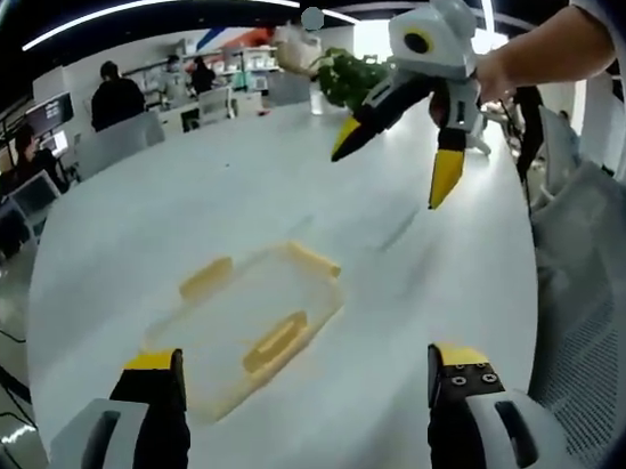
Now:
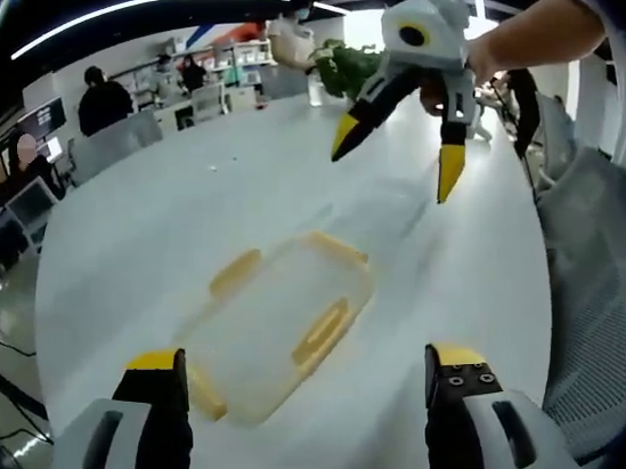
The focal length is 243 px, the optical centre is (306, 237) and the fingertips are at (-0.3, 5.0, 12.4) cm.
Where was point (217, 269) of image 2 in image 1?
[190, 274]
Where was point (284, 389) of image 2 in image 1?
[239, 393]
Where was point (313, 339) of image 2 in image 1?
[264, 349]
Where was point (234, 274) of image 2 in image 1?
[206, 279]
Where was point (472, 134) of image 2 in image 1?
[472, 144]
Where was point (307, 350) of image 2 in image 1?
[258, 360]
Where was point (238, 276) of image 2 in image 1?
[211, 281]
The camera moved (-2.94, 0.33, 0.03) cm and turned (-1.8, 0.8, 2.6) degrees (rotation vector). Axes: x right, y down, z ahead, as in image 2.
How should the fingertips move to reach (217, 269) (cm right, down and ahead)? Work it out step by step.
Match in image 1: (190, 274)
Lens distortion: too large to triangulate
Depth ≈ 25.0 cm
Right of the camera ≈ -9.7 cm
Down from the camera ≈ 3.6 cm
Offset = (right, down, depth) − fingertips = (-9.7, 3.6, 25.0) − (-0.3, 5.0, 12.4) = (-9.4, -1.4, 12.6) cm
If I closed now, would that point be between the fingertips? no
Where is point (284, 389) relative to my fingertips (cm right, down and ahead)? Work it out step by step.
Match in image 1: (239, 393)
Lens distortion: too large to triangulate
Depth ≈ 15.1 cm
Right of the camera ≈ -1.6 cm
Down from the camera ≈ 11.1 cm
Offset = (right, down, depth) − fingertips = (-1.6, 11.1, 15.1) − (-0.3, 5.0, 12.4) = (-1.3, 6.1, 2.7) cm
If I closed now, would that point be between the fingertips? no
